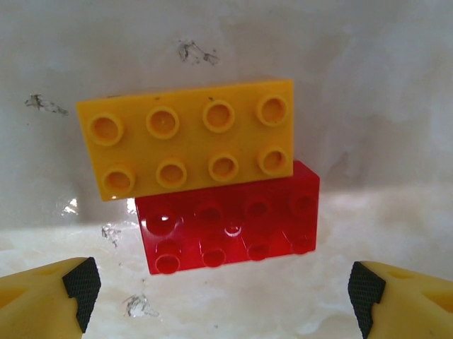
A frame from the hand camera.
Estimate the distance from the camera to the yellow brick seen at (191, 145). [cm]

8.5 cm.

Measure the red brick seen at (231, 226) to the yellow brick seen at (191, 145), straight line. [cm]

3.3 cm.

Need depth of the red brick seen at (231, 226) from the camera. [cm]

9.8 cm.

